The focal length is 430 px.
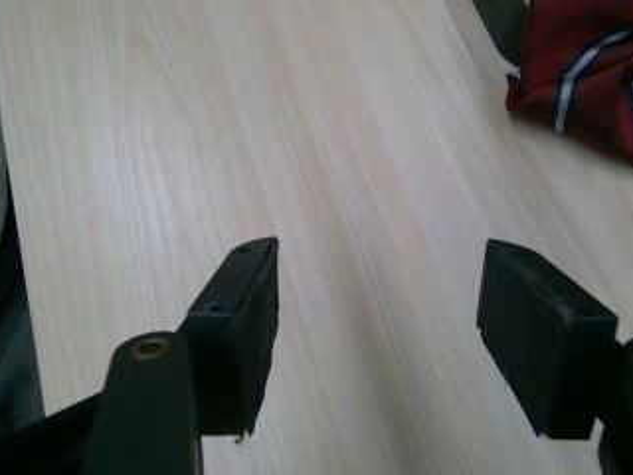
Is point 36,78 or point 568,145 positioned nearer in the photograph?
point 568,145

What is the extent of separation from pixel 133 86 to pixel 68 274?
9.0 cm

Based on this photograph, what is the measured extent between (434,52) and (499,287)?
145mm

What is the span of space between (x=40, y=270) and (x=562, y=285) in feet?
0.634

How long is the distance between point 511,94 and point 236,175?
0.405 ft

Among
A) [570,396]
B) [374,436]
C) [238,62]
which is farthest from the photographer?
[238,62]

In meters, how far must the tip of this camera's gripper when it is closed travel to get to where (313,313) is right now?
0.066

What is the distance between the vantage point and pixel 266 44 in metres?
0.205

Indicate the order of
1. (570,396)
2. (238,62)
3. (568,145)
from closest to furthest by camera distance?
1. (570,396)
2. (568,145)
3. (238,62)

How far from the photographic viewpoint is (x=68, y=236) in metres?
0.187

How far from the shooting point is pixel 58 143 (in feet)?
0.655

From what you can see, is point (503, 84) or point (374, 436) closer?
point (374, 436)

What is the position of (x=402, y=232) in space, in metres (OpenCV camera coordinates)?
(0.036, -0.002, 0.177)

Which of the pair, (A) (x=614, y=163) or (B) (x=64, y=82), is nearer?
(A) (x=614, y=163)

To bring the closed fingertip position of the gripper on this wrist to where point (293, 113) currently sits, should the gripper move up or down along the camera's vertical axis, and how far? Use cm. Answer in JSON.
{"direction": "up", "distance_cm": 6.2}

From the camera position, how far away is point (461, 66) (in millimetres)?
195

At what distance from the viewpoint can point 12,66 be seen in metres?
0.212

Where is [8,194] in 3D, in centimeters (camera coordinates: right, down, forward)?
(-18.5, -2.6, 26.7)

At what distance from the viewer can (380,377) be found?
0.163 metres

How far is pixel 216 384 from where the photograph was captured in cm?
7.5

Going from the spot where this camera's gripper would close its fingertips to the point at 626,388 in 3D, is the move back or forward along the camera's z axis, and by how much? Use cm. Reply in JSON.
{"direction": "back", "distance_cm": 4.9}

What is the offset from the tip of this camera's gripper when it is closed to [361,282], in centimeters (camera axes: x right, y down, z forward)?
(0.4, 1.1, 6.1)

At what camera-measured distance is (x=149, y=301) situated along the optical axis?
6.98 inches

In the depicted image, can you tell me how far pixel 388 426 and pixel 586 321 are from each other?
0.356 ft

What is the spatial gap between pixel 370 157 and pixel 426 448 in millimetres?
117

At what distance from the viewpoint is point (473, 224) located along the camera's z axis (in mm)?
175

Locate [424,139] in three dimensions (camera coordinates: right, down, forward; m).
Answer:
(0.048, -0.043, 0.187)
